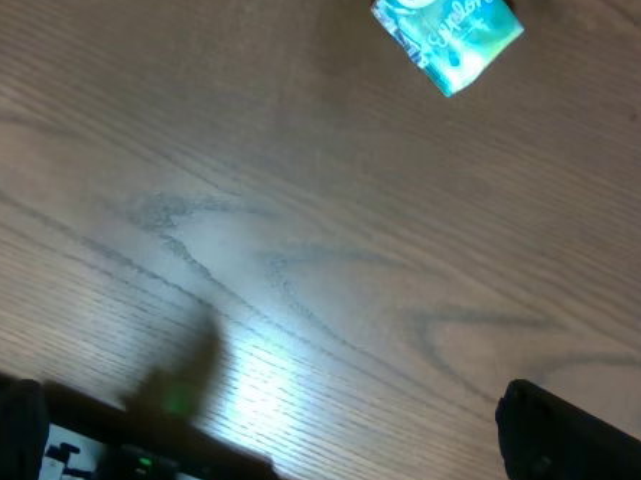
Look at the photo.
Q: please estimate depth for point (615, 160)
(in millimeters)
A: 339mm or so.
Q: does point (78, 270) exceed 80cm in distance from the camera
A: Nope
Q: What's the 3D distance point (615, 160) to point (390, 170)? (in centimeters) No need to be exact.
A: They're about 15cm apart.
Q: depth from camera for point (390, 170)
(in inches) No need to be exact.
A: About 13in from the camera.
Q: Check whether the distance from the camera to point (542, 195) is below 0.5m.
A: Yep
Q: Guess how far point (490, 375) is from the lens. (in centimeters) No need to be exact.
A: About 37cm from the camera.
